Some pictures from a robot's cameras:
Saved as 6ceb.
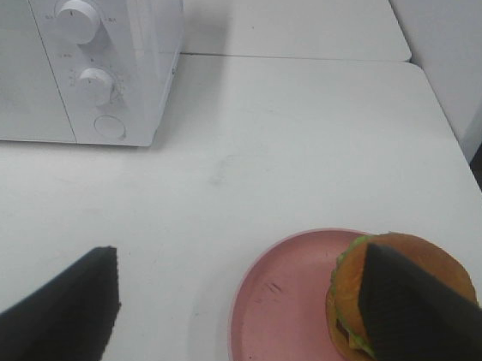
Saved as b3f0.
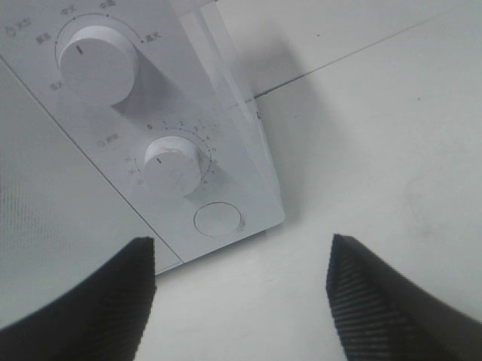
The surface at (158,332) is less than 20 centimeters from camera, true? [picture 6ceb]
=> No
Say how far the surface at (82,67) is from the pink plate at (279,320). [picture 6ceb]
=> I get 32.4 centimeters.
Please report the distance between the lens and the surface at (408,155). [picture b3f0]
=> 31.2 centimeters or so.
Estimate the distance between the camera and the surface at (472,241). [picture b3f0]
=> It's about 23.7 centimeters away.
